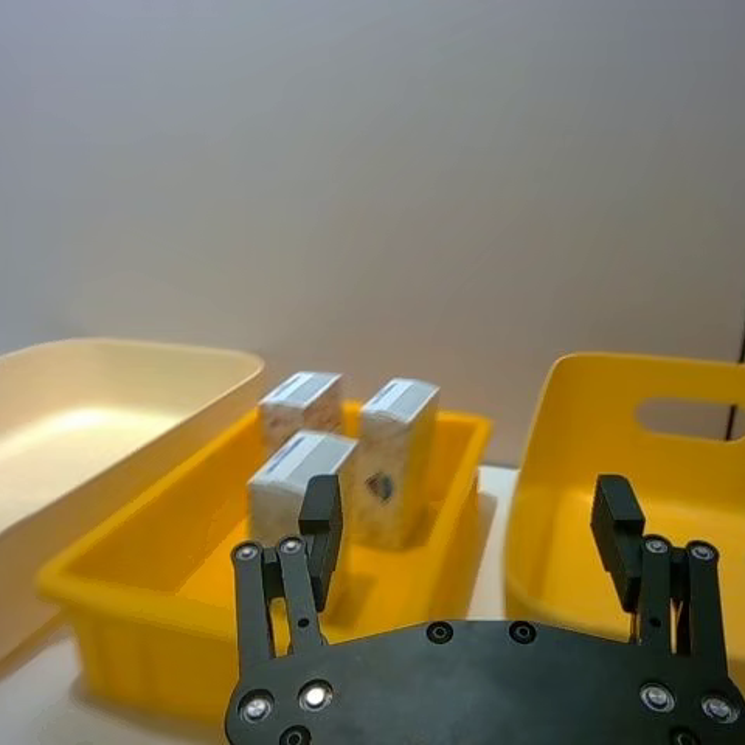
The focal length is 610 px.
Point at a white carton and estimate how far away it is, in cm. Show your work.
Position in the image: (399, 415)
Opposite edges: (383, 546), (402, 379)
Apparent size = √((402 − 383)² + (546 − 379)²) = 168 px
Physical size ≈ 11.1 cm
Distance = focal length × physical size ÷ apparent size = 610 × 11.1 ÷ 168 = 40.3 cm
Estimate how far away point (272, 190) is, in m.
0.509
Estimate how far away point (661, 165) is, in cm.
42.6
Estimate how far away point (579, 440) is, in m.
0.466
